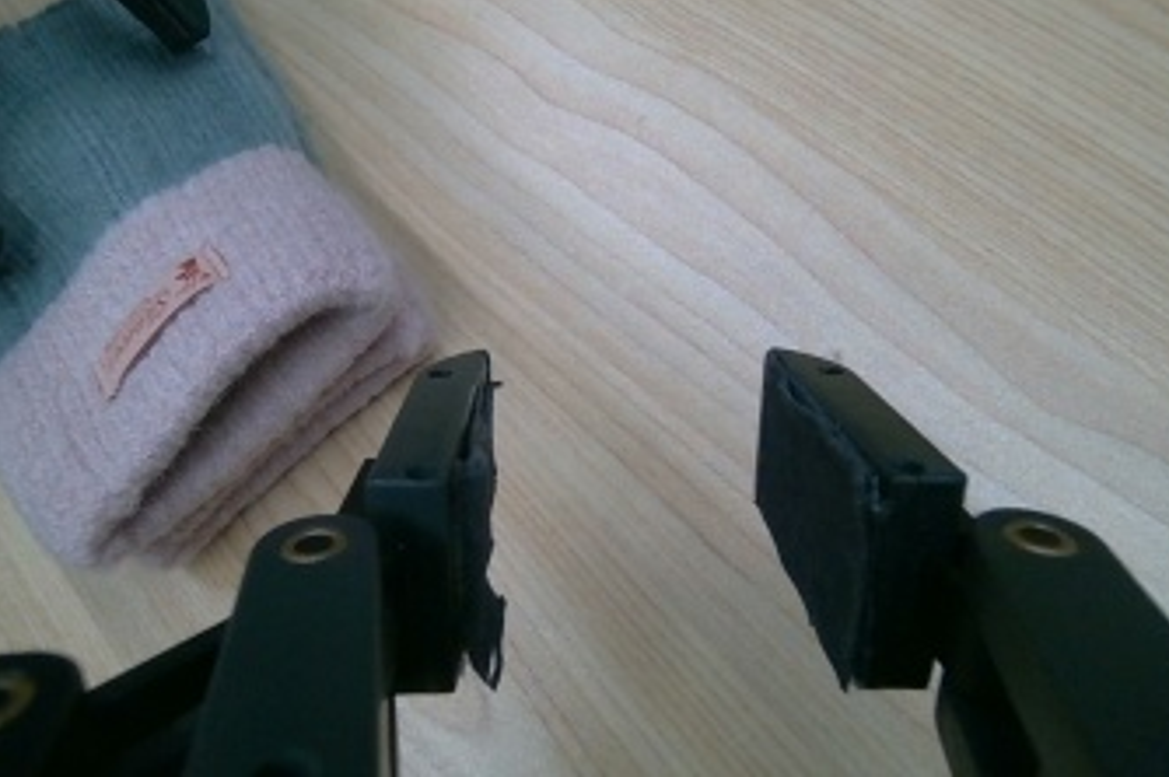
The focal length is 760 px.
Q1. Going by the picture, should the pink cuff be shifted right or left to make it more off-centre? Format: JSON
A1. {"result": "left"}

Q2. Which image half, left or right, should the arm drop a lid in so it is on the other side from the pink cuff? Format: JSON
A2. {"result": "right"}

